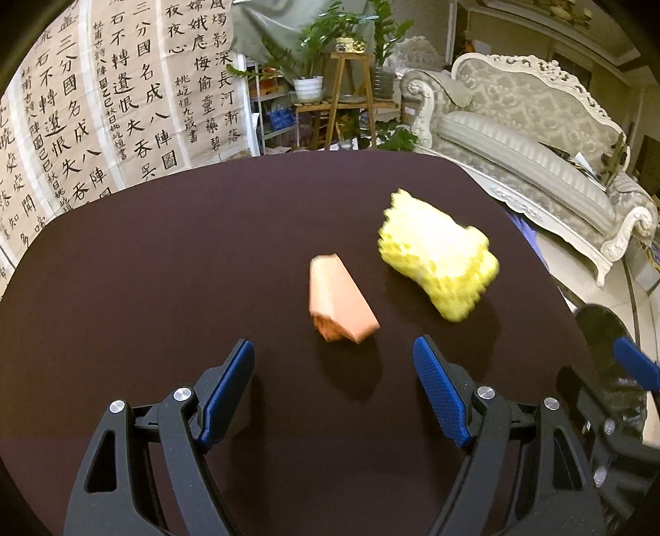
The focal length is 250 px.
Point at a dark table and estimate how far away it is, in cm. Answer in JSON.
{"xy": [165, 268], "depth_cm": 16.4}
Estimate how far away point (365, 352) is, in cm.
12.8
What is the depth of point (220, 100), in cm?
77.7
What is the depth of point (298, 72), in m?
0.951
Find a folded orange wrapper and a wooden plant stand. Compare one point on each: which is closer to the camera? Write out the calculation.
Folded orange wrapper: pixel (340, 303), depth ≈ 11.8 cm
Wooden plant stand: pixel (335, 96), depth ≈ 98.9 cm
Depths: 11.8 < 98.9
Closer: folded orange wrapper
